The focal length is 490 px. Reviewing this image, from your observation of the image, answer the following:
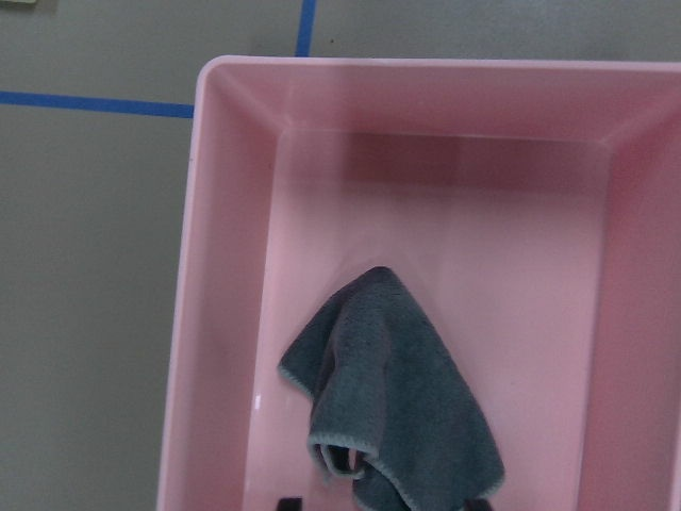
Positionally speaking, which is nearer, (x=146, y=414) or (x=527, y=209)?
(x=527, y=209)

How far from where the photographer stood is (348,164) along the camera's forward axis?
0.338 metres

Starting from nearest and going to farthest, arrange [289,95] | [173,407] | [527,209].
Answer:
[173,407] → [289,95] → [527,209]

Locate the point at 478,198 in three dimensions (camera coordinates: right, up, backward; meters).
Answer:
(0.091, 0.037, -0.327)

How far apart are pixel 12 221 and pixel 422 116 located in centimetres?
33.5

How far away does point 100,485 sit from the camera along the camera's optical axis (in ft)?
1.243

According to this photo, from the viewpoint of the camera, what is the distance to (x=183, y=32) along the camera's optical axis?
0.371 m

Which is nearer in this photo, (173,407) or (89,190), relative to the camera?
(173,407)

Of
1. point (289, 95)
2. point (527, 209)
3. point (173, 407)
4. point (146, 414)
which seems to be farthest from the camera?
point (146, 414)

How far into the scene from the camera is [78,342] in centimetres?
38.4

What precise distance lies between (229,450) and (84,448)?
0.481 ft

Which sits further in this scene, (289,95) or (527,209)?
(527,209)

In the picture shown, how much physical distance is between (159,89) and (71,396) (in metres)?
0.248

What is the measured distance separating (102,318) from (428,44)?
0.315 m

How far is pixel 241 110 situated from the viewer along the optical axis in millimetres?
289

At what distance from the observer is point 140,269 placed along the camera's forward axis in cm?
37.5

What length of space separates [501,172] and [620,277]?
0.096 metres

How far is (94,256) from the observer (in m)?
0.382

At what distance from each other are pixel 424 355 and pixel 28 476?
0.333 m

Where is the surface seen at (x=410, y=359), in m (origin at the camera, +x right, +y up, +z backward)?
(0.043, -0.066, -0.307)

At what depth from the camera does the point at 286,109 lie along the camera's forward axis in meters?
0.305

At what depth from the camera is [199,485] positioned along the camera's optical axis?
28.4 centimetres

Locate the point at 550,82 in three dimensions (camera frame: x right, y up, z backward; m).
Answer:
(0.098, 0.080, -0.231)
